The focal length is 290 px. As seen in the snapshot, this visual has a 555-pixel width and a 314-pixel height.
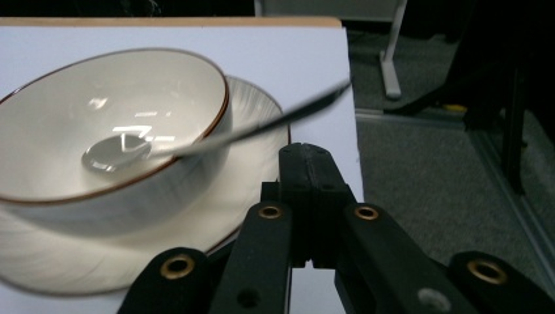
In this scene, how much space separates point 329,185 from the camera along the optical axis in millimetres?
82

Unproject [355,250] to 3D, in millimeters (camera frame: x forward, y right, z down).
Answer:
(64, 18, 21)

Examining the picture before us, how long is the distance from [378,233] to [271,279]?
28 millimetres

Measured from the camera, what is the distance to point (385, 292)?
0.051 meters

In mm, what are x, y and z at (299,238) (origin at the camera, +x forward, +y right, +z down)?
(81, 6, 23)

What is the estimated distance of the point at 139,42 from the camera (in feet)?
1.658

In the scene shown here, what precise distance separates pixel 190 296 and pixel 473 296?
5.1cm

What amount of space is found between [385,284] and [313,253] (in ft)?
0.112

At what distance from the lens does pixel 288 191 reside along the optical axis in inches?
3.13

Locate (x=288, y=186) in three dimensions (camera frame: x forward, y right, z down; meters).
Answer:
(0.082, 0.003, 0.009)

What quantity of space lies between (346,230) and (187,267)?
0.123 feet

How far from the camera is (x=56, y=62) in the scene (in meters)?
0.428

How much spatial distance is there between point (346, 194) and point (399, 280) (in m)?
0.030

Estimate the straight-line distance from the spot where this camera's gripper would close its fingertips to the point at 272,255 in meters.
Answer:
0.057

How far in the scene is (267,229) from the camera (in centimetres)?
6.6

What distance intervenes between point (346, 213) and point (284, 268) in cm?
2.5

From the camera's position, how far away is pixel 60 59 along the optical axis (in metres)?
0.435

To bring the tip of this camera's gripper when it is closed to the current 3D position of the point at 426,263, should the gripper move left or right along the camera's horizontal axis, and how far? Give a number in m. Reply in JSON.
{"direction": "right", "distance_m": 0.020}

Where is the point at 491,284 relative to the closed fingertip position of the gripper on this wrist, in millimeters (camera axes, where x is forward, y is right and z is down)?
(-60, 31, 17)

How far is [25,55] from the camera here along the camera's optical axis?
43.2cm

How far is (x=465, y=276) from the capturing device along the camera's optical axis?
0.055 metres
